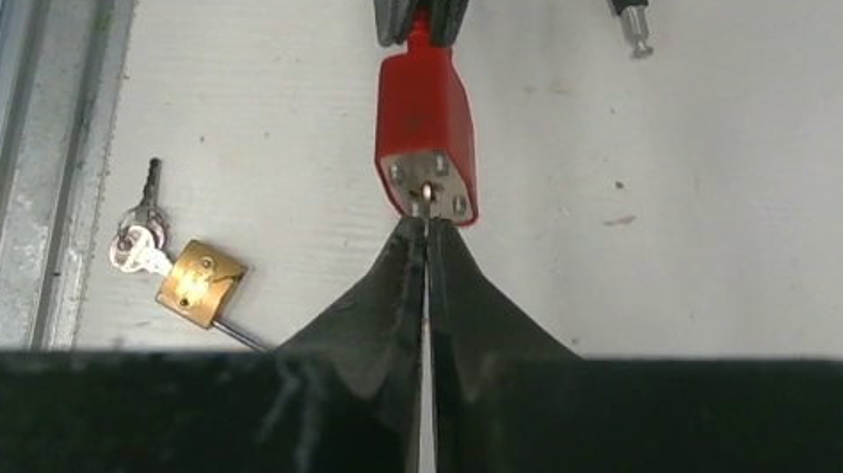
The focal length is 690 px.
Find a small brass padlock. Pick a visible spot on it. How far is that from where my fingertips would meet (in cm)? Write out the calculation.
Where the fingertips would meet: pixel (428, 234), depth ≈ 14.9 cm
Small brass padlock: pixel (205, 276), depth ≈ 28.9 cm
Forward = object depth - fingertip depth = 28.9 - 14.9 = 14.0 cm
Right of the fingertips ≈ -9.5 cm
Down from the fingertips ≈ 3.4 cm
Straight-line distance = sqrt(forward^2 + right^2 + down^2) = sqrt(14.0^2 + (-9.5)^2 + 3.4^2) = 17.3 cm
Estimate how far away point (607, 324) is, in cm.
30.3
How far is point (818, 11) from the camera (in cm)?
34.2
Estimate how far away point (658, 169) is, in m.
0.320
